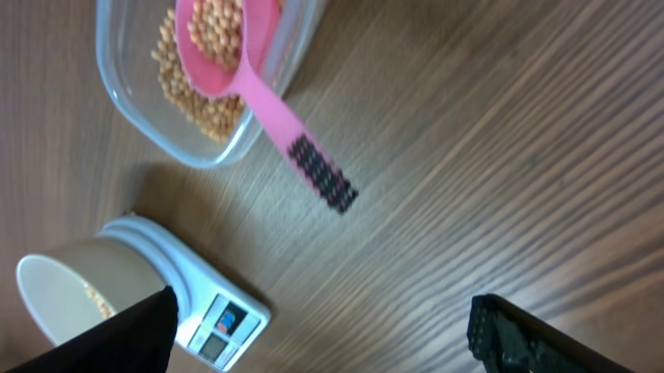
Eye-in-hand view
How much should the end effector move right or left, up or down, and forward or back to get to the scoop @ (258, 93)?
3.6 cm to the left, 4.3 cm up and 10.1 cm forward.
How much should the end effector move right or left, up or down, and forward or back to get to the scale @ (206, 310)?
13.7 cm to the left, 21.1 cm down and 21.0 cm forward.
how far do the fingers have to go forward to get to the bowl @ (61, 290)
21.9 cm in the pointing direction.
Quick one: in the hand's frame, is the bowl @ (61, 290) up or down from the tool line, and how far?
Go 19.2 cm down.
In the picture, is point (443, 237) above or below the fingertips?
Point (443, 237) appears above the fingertips in the picture.
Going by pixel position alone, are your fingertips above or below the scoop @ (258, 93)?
The fingertips appear below the scoop @ (258, 93) in the image.
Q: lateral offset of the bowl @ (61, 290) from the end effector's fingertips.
Around 30.3 cm to the left.
